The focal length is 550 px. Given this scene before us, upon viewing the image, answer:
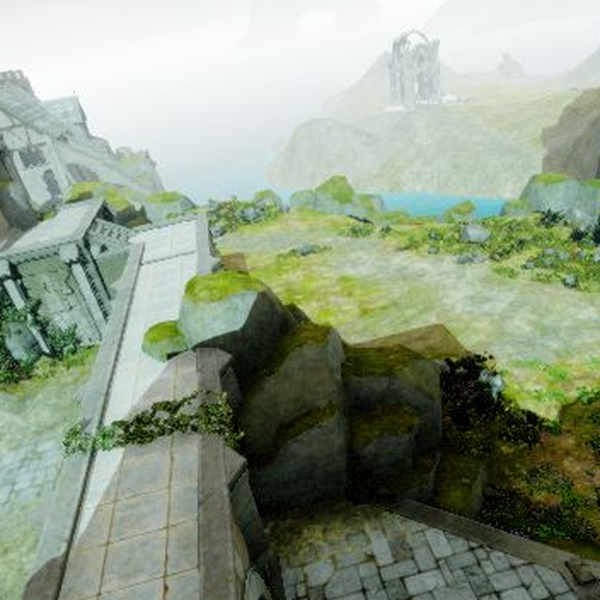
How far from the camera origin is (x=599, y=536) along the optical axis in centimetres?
1534

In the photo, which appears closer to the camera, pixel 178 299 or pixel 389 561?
pixel 389 561

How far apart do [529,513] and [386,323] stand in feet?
40.9

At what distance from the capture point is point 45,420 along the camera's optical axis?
83.2 ft

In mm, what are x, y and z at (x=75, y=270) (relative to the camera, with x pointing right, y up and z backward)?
(-11590, 1350, -29333)

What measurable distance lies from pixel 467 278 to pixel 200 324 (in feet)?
57.3

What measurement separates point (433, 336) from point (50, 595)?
63.2ft

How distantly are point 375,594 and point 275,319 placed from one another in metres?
9.23

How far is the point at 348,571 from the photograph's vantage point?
14721 millimetres

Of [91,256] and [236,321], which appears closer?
[236,321]

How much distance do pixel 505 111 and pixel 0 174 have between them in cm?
6710

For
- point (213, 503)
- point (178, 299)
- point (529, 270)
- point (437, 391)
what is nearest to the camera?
point (213, 503)

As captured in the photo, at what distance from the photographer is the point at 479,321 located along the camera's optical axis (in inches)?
1012

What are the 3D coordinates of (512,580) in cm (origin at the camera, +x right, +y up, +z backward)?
(570, -750, -1348)

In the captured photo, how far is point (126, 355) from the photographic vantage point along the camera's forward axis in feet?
62.8

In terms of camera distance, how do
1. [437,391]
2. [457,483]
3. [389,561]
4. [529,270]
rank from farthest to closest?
[529,270]
[437,391]
[457,483]
[389,561]

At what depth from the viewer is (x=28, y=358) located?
29.1m

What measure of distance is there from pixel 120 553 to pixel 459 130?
74.4 metres

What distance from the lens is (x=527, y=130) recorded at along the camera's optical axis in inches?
2808

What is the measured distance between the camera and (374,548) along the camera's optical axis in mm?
15300

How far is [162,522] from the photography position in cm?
1147

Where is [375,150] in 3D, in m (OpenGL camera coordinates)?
(10.75, 20.11, -79.15)

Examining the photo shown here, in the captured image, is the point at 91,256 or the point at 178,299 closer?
the point at 178,299
